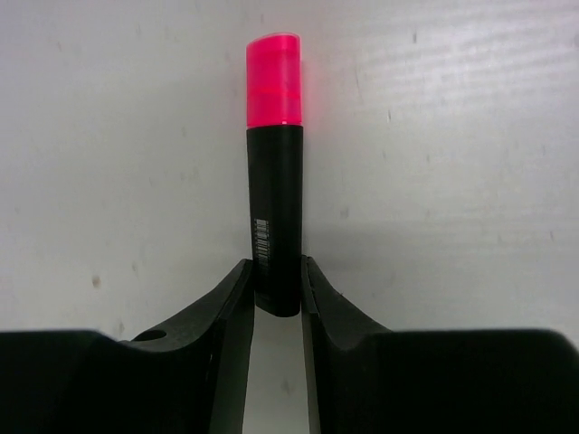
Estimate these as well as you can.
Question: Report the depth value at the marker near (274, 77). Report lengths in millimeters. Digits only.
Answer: 128

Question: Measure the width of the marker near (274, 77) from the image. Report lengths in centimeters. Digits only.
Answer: 2

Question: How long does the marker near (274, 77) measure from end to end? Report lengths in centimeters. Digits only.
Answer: 11

